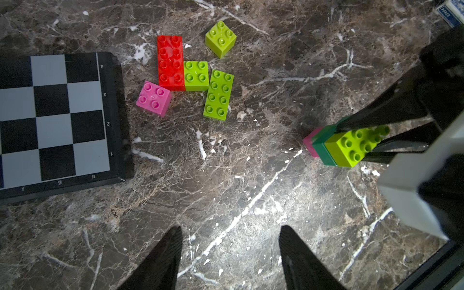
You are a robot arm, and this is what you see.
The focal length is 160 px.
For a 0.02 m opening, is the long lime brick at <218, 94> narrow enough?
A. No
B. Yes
A
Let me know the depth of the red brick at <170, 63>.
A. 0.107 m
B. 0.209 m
B
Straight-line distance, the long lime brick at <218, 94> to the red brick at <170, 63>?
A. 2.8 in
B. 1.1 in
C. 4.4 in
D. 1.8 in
A
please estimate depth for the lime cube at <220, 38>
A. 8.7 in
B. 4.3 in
A
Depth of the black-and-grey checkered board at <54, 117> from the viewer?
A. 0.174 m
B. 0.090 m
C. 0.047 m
A
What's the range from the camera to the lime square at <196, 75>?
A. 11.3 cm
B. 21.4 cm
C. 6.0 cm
B
